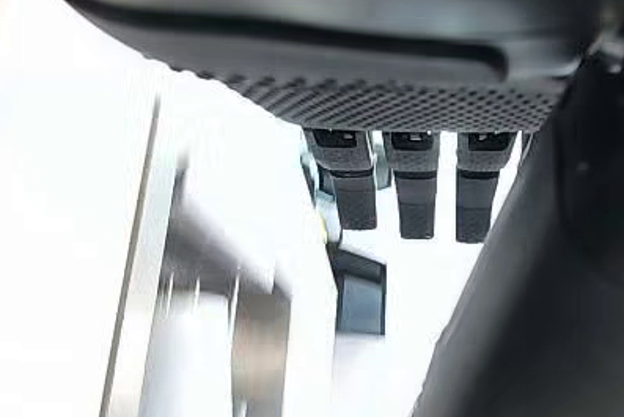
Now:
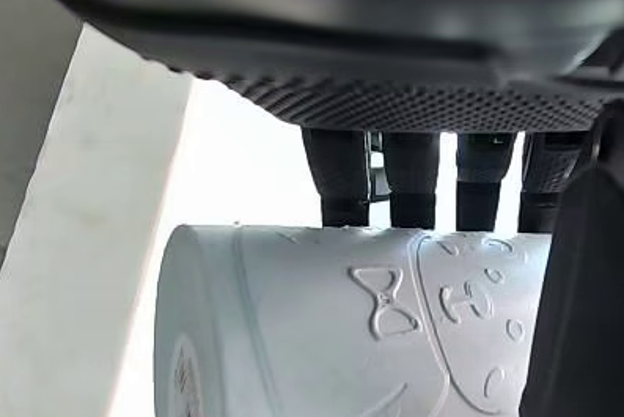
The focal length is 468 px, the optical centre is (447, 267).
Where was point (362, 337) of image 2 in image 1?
out of view
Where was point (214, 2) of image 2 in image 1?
on the gripper
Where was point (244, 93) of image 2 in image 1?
on the gripper
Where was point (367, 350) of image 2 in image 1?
out of view
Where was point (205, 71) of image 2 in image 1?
on the gripper
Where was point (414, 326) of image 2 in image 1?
out of view
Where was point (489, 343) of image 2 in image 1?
out of view
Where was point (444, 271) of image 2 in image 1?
out of view
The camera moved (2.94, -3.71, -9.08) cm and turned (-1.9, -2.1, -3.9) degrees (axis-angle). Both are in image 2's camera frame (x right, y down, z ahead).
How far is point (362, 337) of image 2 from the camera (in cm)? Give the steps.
Match in image 1: out of view, so can't triangulate
Depth by eye ≈ 8.2 cm
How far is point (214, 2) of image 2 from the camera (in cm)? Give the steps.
Match in image 1: it moves with the camera, so can't triangulate
Depth by eye ≈ 4.7 cm
